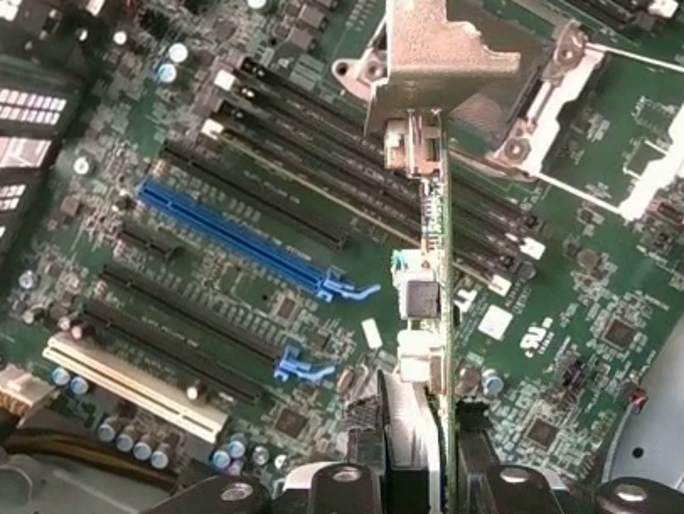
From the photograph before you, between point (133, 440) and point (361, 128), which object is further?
point (133, 440)

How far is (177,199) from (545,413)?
0.195 meters

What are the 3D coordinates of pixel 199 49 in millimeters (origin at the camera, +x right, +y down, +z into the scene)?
(-62, -91, 292)

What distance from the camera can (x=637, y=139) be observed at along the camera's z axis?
288 millimetres

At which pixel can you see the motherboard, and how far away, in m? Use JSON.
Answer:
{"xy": [609, 287], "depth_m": 0.299}

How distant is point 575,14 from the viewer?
280 mm

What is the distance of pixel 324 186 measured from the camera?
29.3cm

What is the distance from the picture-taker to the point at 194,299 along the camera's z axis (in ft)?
1.011

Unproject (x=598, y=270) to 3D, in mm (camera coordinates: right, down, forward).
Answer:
(118, 6, 298)

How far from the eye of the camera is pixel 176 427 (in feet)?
1.039

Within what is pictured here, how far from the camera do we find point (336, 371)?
0.310 m

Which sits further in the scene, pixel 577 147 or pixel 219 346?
pixel 219 346

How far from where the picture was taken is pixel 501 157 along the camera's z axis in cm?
28.8

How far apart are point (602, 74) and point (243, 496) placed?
253 millimetres

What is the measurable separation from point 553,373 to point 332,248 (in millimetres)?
118

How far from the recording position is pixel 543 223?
277mm

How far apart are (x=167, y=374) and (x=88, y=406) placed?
0.041 m
